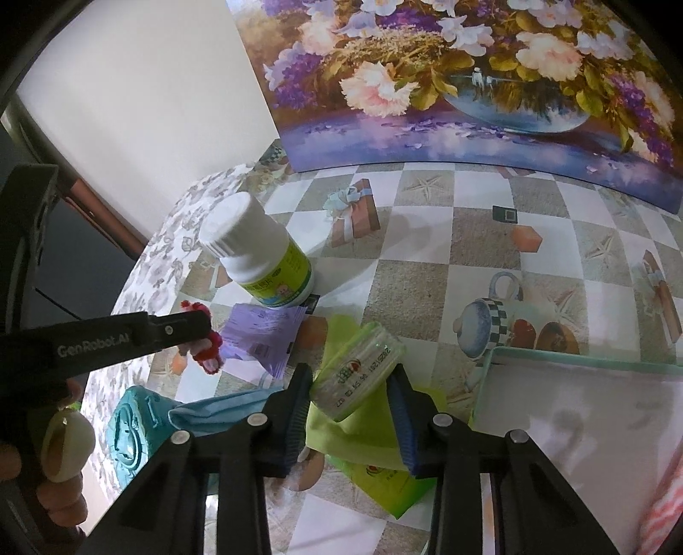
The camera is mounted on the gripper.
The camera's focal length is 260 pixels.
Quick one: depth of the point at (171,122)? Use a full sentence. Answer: In camera coordinates, the point at (171,122) has a depth of 40.5cm.
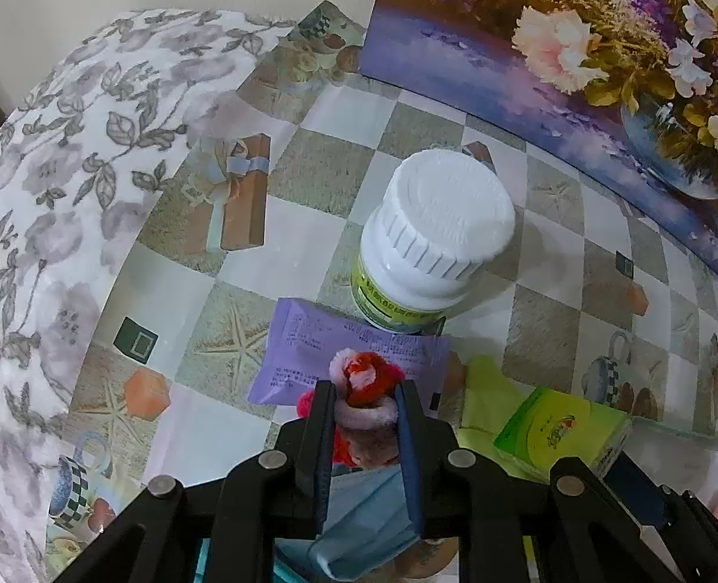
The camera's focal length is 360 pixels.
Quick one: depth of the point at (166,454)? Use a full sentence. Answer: In camera coordinates, the point at (166,454) has a depth of 17.0cm.
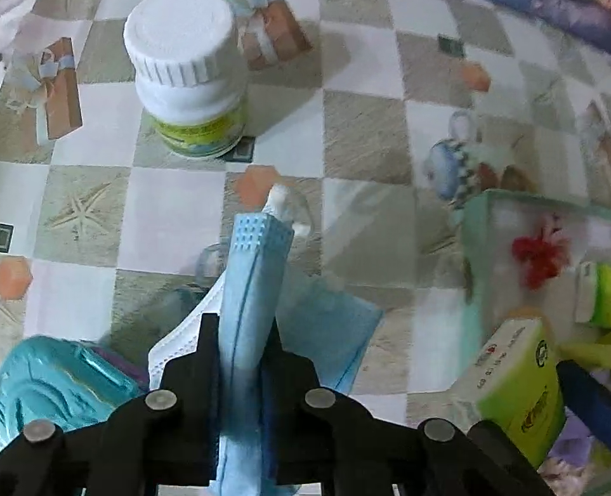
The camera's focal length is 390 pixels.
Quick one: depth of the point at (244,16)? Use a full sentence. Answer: In camera coordinates, the point at (244,16) has a depth of 26.3cm.
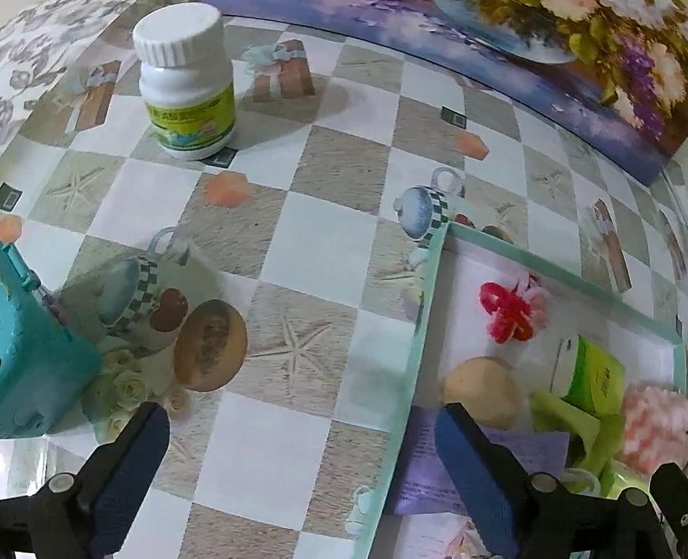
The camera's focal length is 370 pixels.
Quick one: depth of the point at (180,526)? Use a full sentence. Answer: In camera coordinates, the point at (180,526) has a depth of 15.4cm.
